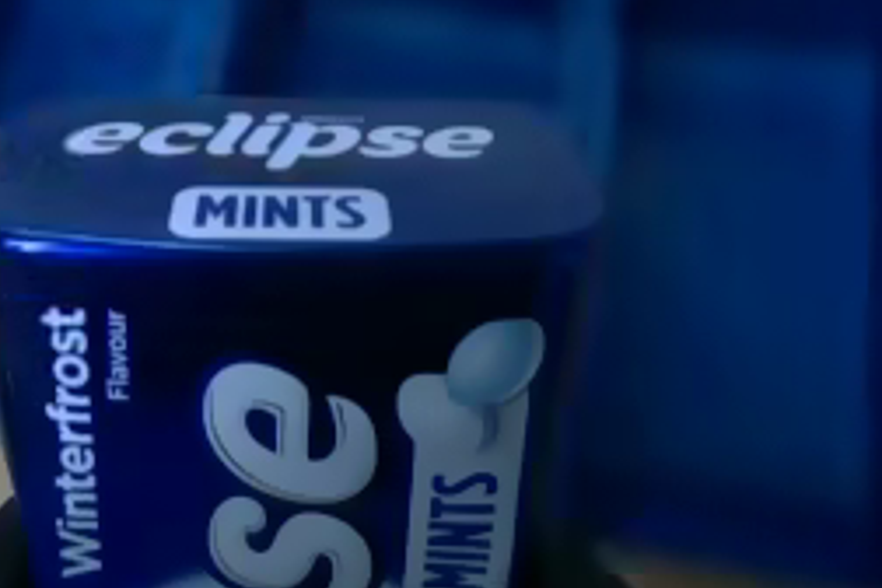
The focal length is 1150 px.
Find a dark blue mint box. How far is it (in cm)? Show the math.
Location: (281, 439)
Endpoints: (5, 434), (554, 434)
Size in pixels = 554 − 5 = 549 px
Actual size ≈ 3.2 cm
Distance from the camera = focal length × actual size / size in pixels = 1150 × 3.2 / 549 = 6.7 cm
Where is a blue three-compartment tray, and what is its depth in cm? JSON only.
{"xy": [782, 211], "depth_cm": 34.1}
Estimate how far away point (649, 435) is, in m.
0.324
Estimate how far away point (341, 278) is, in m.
0.062
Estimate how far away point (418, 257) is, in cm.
6.1
